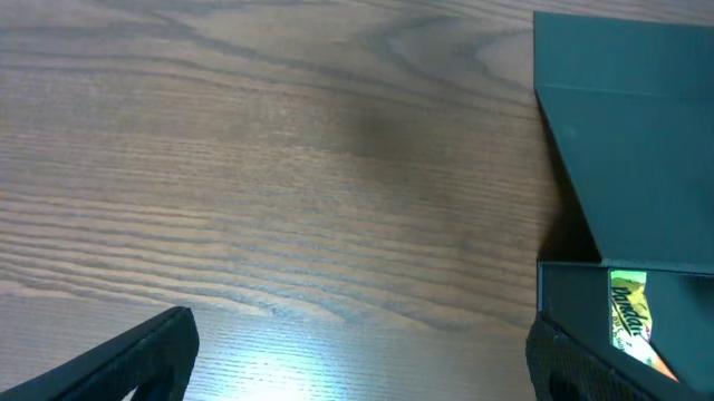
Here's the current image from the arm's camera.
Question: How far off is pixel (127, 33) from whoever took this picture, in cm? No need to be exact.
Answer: About 33 centimetres

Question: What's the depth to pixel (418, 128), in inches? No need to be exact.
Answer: About 13 inches

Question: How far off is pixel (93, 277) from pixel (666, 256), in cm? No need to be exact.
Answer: About 42 centimetres

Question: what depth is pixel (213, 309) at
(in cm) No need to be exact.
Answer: About 29 centimetres

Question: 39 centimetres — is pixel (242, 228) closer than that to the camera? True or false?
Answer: True

